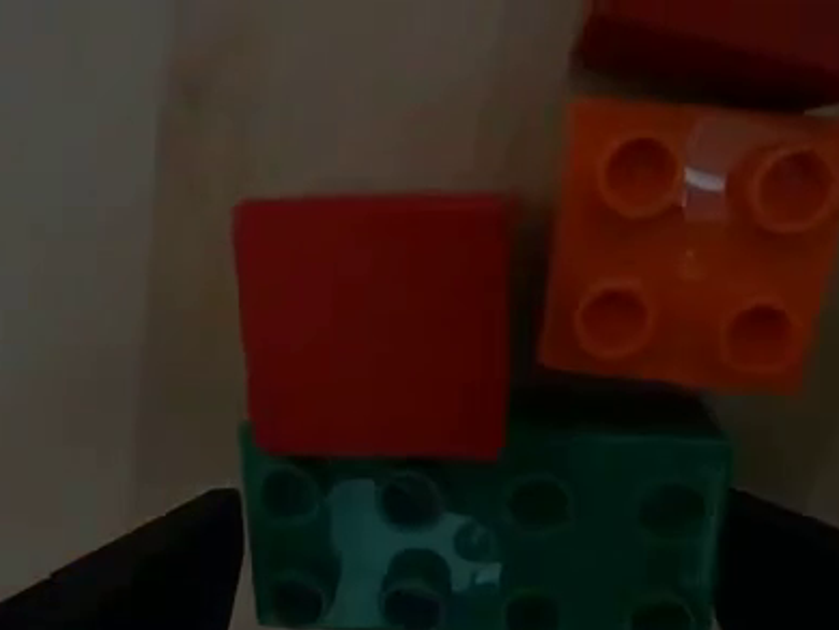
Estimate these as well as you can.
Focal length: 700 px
The sideways direction that takes the gripper toward the orange block at pixel (704, 192) is right.
Looking at the image, the long green plastic brick at pixel (543, 547) is positioned relative to the red block at pixel (371, 269) in this vertical direction: down.
To reach the red block at pixel (371, 269), the long green plastic brick at pixel (543, 547) would have to move horizontally in the image, toward the left.
the on-screen vertical direction for getting the long green plastic brick at pixel (543, 547) to the orange block at pixel (704, 192) is up
